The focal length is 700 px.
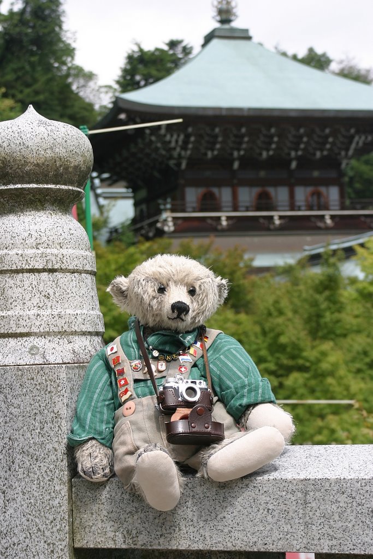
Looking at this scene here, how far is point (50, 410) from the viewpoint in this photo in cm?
248

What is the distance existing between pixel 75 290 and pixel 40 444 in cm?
59

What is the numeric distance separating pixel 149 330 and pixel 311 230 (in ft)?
58.6

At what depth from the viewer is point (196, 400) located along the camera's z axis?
2.31 meters

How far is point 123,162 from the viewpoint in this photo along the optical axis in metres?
21.4

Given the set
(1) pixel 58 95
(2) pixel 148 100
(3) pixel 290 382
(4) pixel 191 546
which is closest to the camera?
(4) pixel 191 546

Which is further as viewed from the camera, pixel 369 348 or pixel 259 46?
pixel 259 46

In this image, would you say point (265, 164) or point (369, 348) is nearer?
point (369, 348)

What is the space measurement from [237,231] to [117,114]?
14.8ft

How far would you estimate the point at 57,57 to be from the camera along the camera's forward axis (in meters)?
28.1

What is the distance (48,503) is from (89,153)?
1.35 m

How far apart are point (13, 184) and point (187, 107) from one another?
1648 centimetres

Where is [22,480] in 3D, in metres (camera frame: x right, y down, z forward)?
(-0.58, 0.71, 2.48)

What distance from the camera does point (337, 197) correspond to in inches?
843

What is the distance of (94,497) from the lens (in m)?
2.44

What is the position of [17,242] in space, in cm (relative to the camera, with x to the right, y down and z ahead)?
(-64, -14, 267)

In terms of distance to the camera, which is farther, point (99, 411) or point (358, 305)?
point (358, 305)

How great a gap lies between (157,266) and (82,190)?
1.58 ft

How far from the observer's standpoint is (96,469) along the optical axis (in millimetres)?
2395

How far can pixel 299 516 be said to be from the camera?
2.22m

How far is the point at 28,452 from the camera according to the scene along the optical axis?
2.49 metres

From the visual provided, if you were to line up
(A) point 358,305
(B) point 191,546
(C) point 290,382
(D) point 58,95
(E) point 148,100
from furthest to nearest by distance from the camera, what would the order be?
(D) point 58,95, (E) point 148,100, (A) point 358,305, (C) point 290,382, (B) point 191,546

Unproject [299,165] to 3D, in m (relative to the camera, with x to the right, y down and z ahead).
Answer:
(3.41, -3.45, 21.20)
